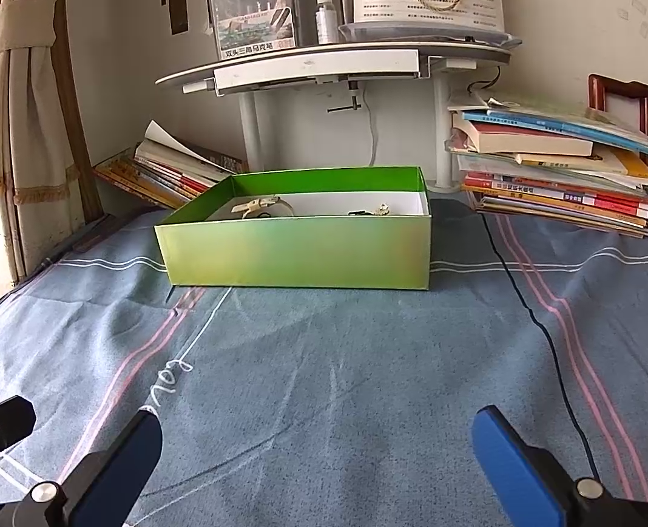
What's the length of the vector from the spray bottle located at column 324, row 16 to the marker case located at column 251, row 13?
Straight line: 11.3 centimetres.
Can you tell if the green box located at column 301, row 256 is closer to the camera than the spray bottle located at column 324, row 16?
yes
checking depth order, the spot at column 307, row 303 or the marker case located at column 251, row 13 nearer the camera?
The spot at column 307, row 303.
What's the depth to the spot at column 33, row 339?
Roughly 32.2 centimetres.
